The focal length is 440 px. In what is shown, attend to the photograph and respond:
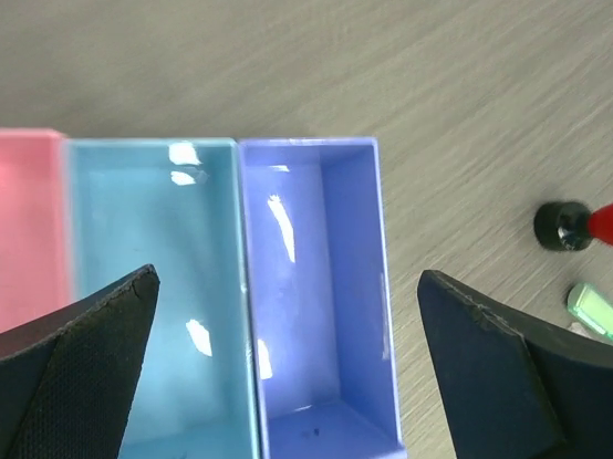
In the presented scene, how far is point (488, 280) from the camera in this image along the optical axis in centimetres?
33.7

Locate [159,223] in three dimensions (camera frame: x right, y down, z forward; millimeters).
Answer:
(-90, -3, 267)

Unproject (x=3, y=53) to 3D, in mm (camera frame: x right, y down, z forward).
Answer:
(-174, -101, 244)

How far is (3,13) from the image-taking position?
0.244 meters

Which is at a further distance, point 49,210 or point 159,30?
point 159,30

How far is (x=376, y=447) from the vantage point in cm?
23.5

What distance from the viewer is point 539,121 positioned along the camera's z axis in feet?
1.165

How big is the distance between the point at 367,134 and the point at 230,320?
159 millimetres

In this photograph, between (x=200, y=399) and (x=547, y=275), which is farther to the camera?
(x=547, y=275)

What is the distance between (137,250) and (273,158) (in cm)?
10.0

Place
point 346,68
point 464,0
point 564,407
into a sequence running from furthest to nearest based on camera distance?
1. point 464,0
2. point 346,68
3. point 564,407

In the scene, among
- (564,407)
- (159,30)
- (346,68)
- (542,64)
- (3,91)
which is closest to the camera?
(564,407)

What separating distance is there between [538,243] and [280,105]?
235mm

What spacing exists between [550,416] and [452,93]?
0.298 metres

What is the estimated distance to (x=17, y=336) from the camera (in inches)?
3.35

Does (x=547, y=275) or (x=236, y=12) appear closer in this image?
(x=236, y=12)

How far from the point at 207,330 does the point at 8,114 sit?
0.172 metres

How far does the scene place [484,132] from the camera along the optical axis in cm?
33.9

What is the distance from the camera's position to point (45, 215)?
247mm

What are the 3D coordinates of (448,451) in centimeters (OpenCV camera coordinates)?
(10.6, 16.5, 32.4)

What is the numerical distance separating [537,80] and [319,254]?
0.238 meters

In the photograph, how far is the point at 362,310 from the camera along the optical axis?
10.27 inches

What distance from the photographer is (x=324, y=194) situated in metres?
0.295
